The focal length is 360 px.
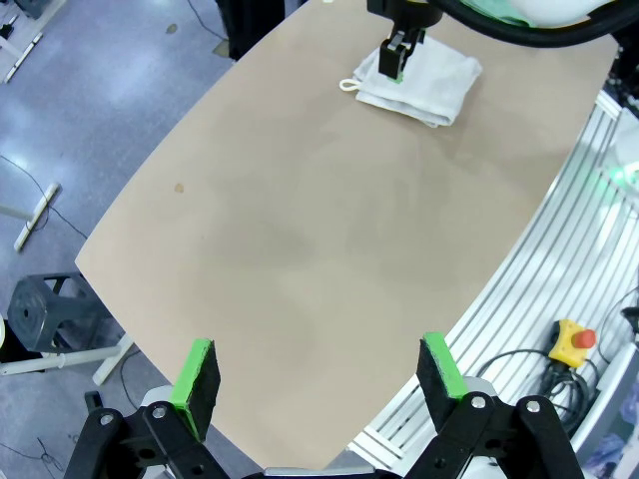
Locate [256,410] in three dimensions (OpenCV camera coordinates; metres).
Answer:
(-0.100, 0.263, 0.532)

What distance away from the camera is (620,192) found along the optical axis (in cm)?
64.1

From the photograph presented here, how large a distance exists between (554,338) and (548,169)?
0.343 metres

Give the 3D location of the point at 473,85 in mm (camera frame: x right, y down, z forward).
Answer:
(284, -295, 578)

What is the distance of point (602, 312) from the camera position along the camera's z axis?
612mm

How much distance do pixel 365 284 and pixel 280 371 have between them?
0.622 feet

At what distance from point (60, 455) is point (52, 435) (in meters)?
0.129

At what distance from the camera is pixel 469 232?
53.9 centimetres

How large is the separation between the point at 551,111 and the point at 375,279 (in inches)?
18.43

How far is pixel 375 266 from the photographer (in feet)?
1.796

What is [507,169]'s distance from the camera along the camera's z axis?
21.52 inches

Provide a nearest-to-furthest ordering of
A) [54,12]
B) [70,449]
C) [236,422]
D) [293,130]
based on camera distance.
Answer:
[236,422], [293,130], [70,449], [54,12]

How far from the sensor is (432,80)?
0.584m

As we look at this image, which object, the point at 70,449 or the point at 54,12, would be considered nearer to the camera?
the point at 70,449

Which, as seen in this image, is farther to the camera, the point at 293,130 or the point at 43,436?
the point at 43,436

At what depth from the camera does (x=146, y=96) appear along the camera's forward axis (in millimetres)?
1693

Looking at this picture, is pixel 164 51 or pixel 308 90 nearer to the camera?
pixel 308 90

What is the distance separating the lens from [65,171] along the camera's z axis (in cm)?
169.6

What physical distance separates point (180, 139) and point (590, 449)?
103.8cm

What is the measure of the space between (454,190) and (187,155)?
46.7 cm

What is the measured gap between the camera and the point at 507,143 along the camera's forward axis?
21.78 inches

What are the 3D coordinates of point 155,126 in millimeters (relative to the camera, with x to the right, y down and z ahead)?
(-834, -611, 1651)

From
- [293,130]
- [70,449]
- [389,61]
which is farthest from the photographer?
[70,449]
